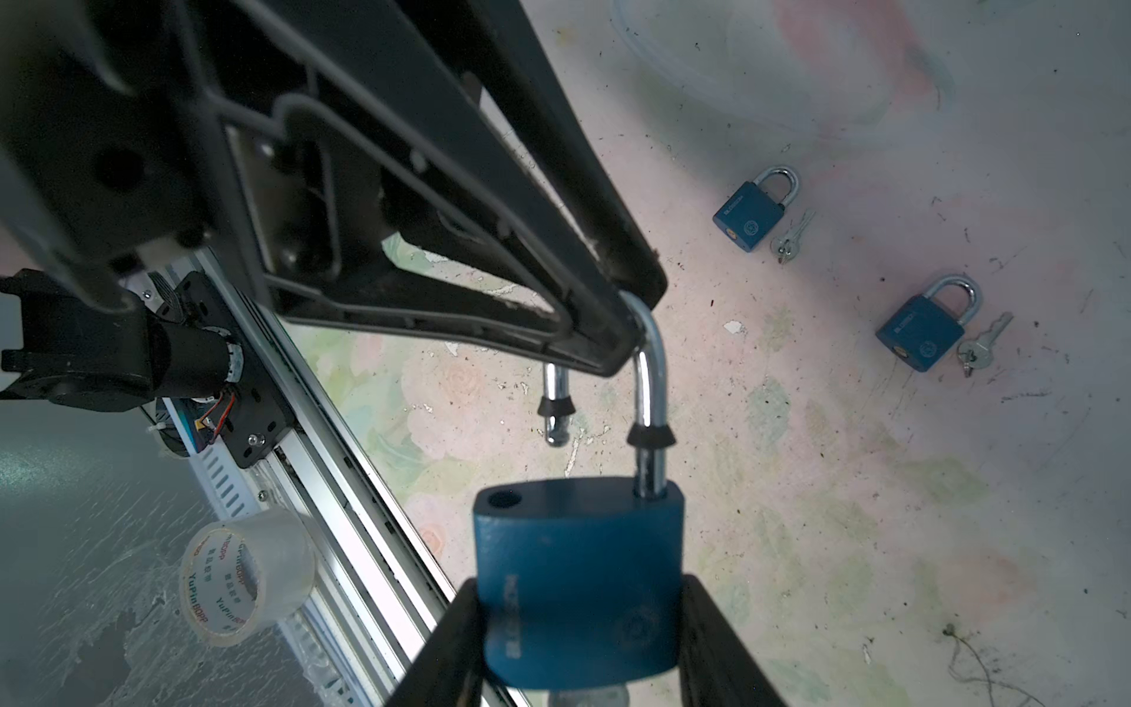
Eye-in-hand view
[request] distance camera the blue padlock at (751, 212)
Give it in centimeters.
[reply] It's about 29.9cm away.
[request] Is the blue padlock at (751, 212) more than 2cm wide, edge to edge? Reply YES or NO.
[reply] YES.
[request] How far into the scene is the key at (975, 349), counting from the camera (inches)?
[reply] The camera is 10.7in from the key at (975, 349).
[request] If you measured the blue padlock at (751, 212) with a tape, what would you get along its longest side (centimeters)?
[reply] 7.0cm, roughly.
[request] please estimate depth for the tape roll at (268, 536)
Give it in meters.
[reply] Roughly 0.341m from the viewpoint.
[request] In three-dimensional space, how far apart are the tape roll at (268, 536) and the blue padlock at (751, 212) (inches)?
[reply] 18.4in or so.
